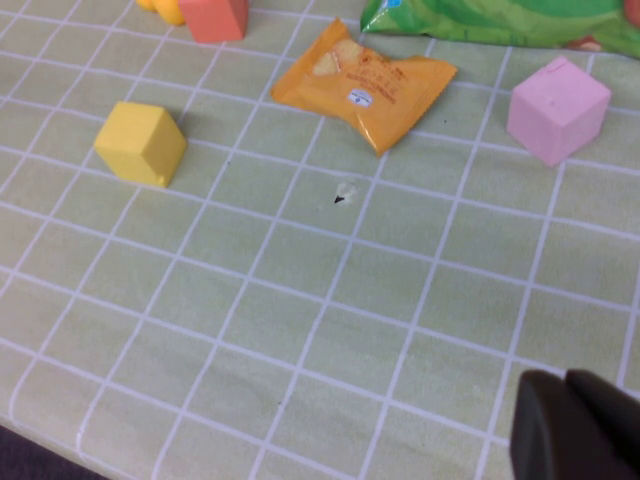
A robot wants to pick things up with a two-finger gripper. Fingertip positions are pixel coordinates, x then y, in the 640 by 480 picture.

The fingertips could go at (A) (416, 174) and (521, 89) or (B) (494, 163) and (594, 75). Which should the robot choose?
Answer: B

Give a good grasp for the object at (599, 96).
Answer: [[499, 166], [605, 83]]

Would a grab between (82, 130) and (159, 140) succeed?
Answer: No

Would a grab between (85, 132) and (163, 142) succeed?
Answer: No

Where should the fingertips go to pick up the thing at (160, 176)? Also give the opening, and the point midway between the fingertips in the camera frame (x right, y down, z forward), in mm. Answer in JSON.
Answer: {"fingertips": [[99, 195], [186, 112]], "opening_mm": 78, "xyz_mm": [-111, -64, 390]}

